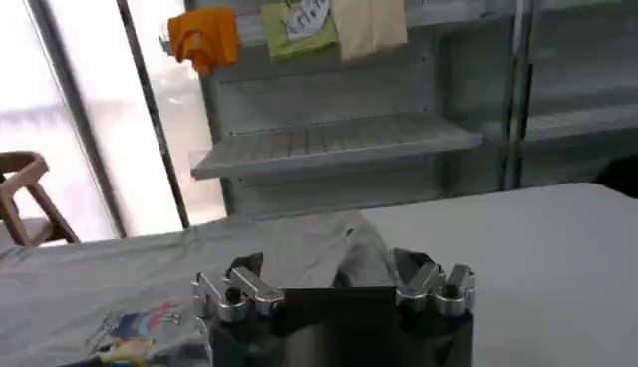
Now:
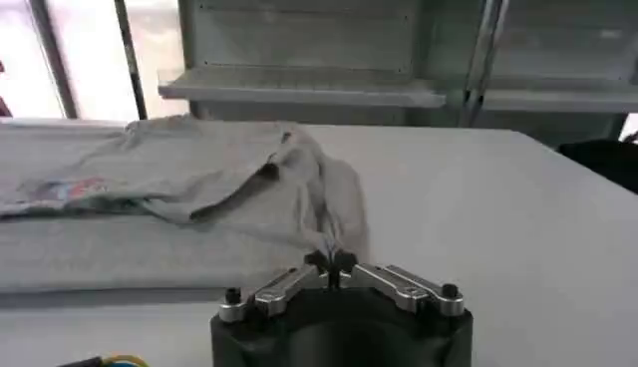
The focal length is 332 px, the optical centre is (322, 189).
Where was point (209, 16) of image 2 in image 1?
[231, 88]
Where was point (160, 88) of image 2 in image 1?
[193, 171]
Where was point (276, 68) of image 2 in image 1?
[300, 128]
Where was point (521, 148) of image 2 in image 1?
[613, 208]
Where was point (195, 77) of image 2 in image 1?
[225, 153]
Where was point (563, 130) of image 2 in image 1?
[612, 140]
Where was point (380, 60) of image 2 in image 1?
[403, 103]
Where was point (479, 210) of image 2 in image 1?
[617, 331]
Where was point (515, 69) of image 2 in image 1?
[546, 87]
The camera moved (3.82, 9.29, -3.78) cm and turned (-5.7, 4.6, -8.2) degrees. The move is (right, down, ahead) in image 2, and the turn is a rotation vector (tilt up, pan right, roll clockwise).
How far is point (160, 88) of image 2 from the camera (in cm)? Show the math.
In image 1: (193, 171)
Lens distortion: small
Corrected for the turn = (193, 171) rotated by (5.7, -4.6, 8.2) degrees = (166, 115)
Disparity in y = 115 − 88 = 27 px
Pixels from centre = 115 − 189 = -74 px
Depth = (focal length × move down − pixels from centre × move ahead) ÷ disparity = (332 × 9.29 − (-74) × (-3.78)) ÷ 27 = (3084.28 − 279.72) ÷ 27 = 2804.56 ÷ 27 = 103.9 cm
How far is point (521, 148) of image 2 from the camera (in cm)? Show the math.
In image 1: (613, 208)
Lens distortion: small
Corrected for the turn = (613, 208) rotated by (5.7, -4.6, 8.2) degrees = (564, 212)
Disparity in y = 212 − 148 = 64 px
Pixels from centre = 212 − 189 = 23 px
Depth = (focal length × move down − pixels from centre × move ahead) ÷ disparity = (332 × 9.29 − 23 × (-3.78)) ÷ 64 = (3084.28 − (-86.94)) ÷ 64 = 3171.22 ÷ 64 = 49.6 cm
